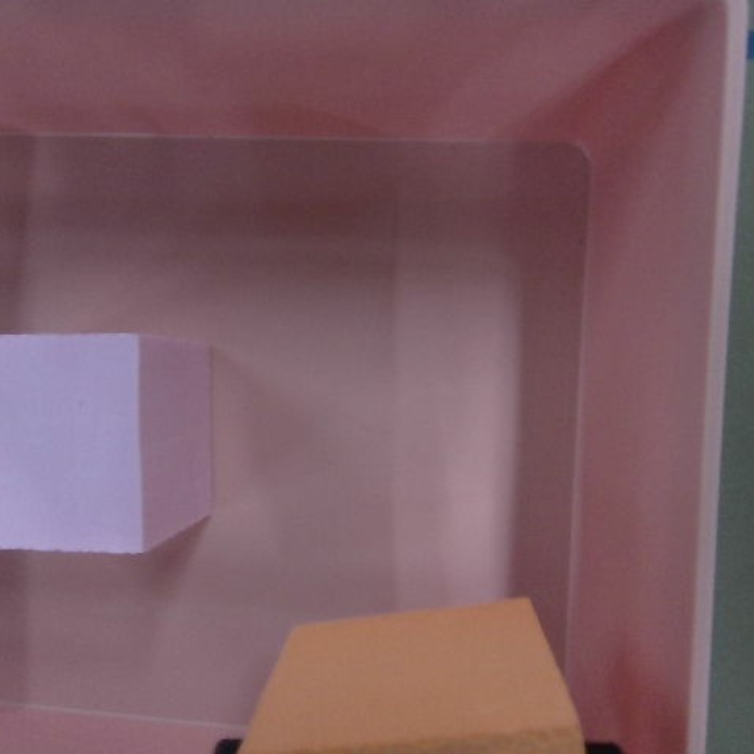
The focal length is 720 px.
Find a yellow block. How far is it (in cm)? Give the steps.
Position in the image: (453, 679)
Opposite edges: (272, 676), (561, 676)
Apparent size = 561 - 272 = 289 px
Actual size ~ 5.8 cm
Distance = focal length * actual size / apparent size = 720 * 5.8 / 289 = 14.4 cm
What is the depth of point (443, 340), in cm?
26.1
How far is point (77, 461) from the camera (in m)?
0.211
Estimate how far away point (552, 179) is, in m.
0.257
